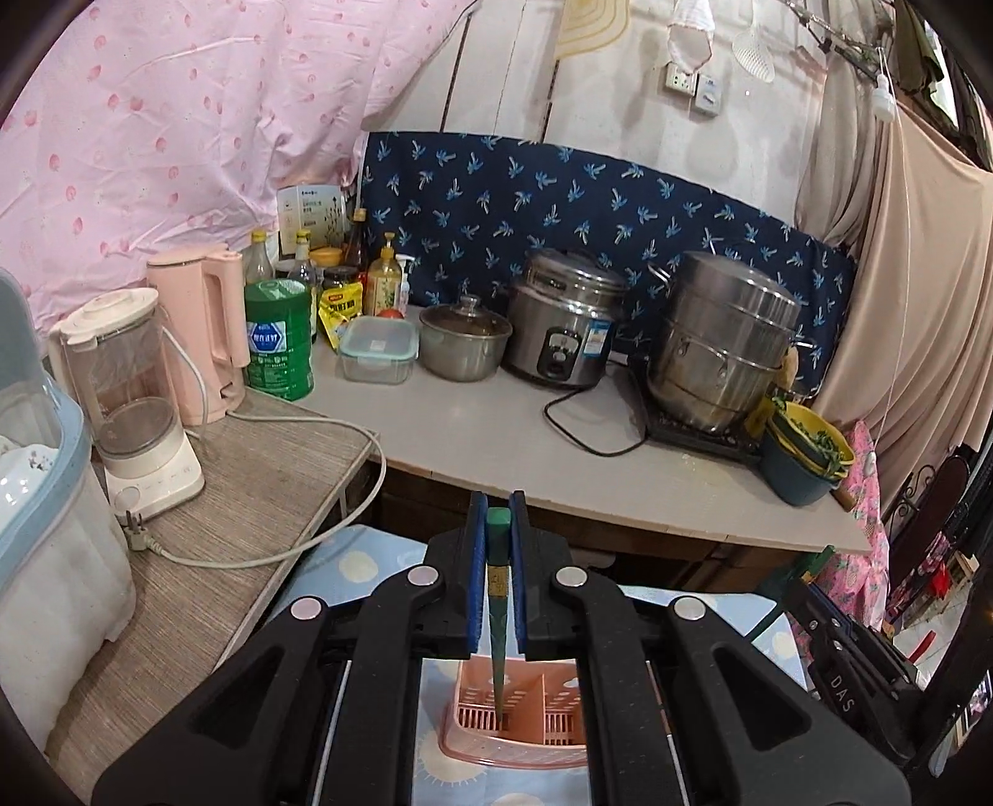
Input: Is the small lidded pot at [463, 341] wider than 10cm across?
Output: Yes.
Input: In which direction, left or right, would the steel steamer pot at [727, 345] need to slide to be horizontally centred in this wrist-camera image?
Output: left
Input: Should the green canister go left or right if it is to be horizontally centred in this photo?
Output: right
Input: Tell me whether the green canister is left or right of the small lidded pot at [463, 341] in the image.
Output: left
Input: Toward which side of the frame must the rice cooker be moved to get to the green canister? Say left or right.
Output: left
